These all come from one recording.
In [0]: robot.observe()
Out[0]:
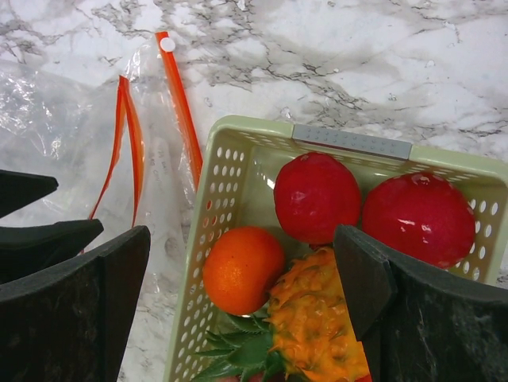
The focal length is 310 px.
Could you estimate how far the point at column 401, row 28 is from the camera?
0.275 m
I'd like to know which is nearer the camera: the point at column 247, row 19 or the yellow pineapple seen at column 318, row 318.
the yellow pineapple seen at column 318, row 318
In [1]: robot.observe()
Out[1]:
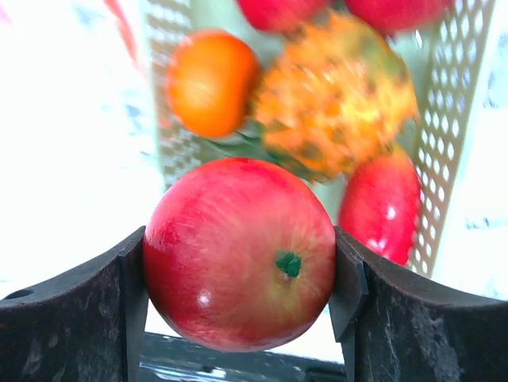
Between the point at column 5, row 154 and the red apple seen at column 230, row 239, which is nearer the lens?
the red apple seen at column 230, row 239
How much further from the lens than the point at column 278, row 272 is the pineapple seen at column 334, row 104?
0.075 m
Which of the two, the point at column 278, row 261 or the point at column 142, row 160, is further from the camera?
the point at column 142, row 160
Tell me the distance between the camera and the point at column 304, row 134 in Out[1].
0.186 m
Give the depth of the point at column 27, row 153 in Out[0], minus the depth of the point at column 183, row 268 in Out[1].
0.312 m
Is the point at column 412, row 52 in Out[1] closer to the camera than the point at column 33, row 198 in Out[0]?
yes
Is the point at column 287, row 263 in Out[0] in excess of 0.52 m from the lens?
no
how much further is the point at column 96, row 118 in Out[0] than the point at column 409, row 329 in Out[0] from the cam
0.297 m
